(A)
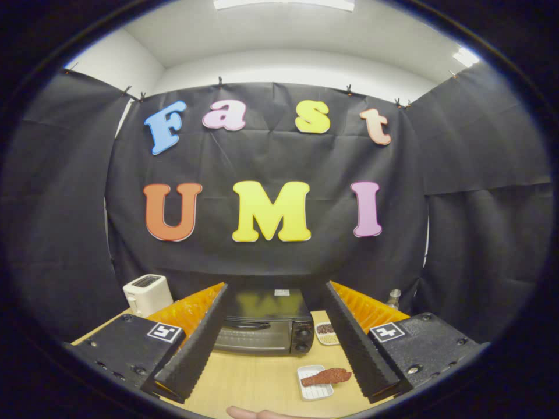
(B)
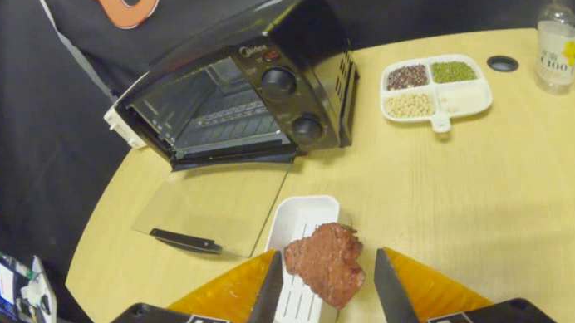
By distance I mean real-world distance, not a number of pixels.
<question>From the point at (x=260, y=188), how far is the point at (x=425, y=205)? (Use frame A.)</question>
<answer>Around 92.7 cm</answer>
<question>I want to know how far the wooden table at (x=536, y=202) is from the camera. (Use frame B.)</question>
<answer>Around 17.5 cm</answer>
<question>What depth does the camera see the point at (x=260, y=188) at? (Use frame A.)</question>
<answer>Around 84.4 cm</answer>
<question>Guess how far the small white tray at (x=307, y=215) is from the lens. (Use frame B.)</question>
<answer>Around 27.7 cm</answer>
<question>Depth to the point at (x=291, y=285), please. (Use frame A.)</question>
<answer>Around 78.4 cm</answer>
